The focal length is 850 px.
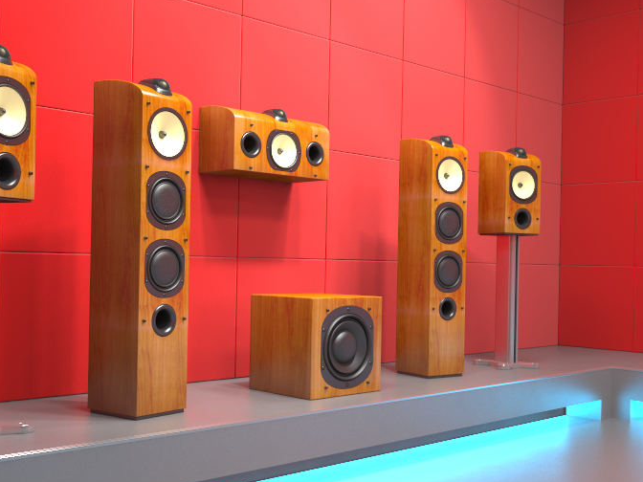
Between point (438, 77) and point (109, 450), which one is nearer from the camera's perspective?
point (109, 450)

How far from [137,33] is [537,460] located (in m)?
2.20

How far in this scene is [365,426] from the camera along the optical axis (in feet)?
9.54

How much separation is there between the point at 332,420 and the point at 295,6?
6.19 ft

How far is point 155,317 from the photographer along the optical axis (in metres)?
2.61

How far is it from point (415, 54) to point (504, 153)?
721 mm

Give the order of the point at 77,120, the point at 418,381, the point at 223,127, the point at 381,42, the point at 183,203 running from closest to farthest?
the point at 183,203
the point at 77,120
the point at 223,127
the point at 418,381
the point at 381,42

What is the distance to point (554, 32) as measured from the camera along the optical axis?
5189mm

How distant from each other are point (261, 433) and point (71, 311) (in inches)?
35.0

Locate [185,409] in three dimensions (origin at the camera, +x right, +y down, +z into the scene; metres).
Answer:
(-0.44, 0.55, 2.76)

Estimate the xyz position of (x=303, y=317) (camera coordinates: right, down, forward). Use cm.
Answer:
(-6, 27, 301)

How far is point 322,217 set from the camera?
3856 millimetres

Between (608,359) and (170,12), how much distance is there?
283 cm

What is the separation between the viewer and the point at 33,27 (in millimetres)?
2948

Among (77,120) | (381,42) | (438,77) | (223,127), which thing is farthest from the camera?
(438,77)

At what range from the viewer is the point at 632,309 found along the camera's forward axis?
4.86 m

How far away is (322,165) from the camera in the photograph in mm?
3541

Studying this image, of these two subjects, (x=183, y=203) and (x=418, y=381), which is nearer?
(x=183, y=203)

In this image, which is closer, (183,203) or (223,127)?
(183,203)

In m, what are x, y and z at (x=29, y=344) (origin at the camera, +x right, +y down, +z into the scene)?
(-0.99, 0.35, 2.92)

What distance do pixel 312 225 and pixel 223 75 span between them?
0.77 meters

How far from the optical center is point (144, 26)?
10.6ft

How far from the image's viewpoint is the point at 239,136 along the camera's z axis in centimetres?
325
